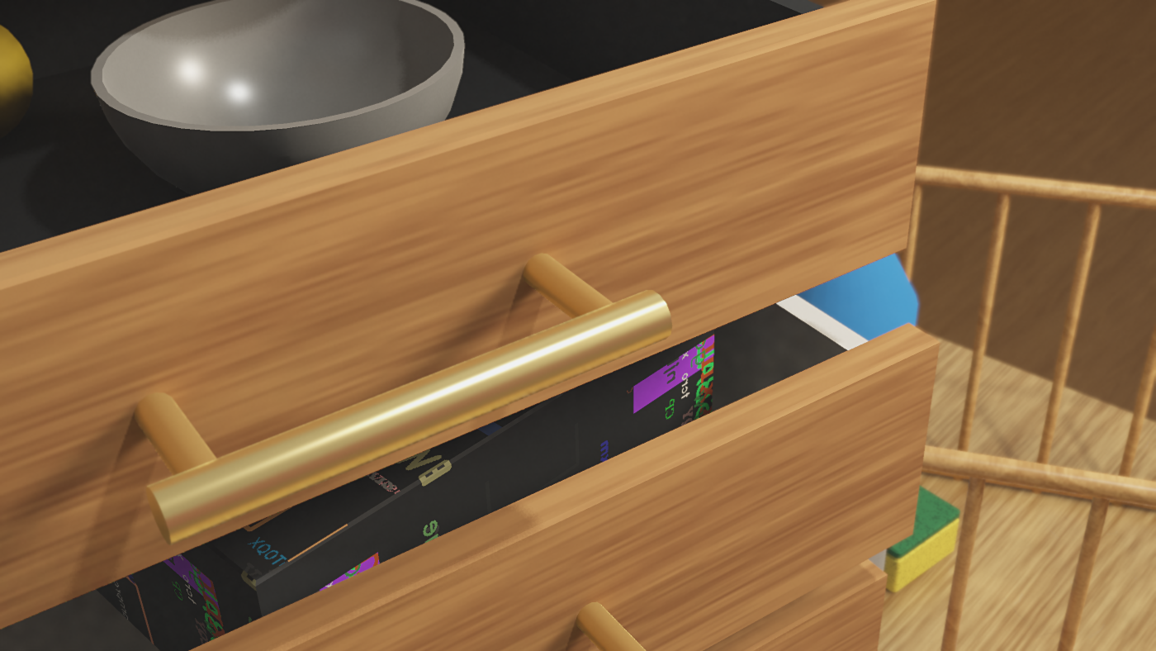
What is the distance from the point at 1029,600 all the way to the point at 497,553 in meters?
0.577

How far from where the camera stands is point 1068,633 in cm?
59.9

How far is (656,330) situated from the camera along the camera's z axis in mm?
279

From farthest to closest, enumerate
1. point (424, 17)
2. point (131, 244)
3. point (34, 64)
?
point (34, 64), point (424, 17), point (131, 244)

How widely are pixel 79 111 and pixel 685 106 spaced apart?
9.88 inches

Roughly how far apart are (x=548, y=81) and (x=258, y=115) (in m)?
0.100

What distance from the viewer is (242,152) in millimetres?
356

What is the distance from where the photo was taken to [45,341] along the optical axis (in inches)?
9.54

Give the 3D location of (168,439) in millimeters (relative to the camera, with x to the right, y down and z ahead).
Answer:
(-75, 21, 248)

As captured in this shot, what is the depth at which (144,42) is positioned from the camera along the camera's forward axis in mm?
415

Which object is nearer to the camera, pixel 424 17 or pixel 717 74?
pixel 717 74

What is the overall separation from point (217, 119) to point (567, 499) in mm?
187

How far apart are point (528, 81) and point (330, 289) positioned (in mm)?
219

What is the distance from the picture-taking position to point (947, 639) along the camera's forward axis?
622mm

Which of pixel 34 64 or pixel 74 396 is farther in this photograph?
pixel 34 64

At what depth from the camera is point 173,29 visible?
424 mm

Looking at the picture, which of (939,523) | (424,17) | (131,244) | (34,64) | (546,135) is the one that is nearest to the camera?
(131,244)

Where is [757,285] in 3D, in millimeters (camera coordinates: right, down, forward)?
(46, -10, 346)

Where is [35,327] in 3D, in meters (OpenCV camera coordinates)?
(-0.095, 0.000, 0.240)

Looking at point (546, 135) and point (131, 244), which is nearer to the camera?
point (131, 244)

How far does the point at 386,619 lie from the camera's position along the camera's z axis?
30.1 cm

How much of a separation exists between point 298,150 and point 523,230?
92 mm

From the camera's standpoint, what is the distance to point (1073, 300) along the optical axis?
799 millimetres
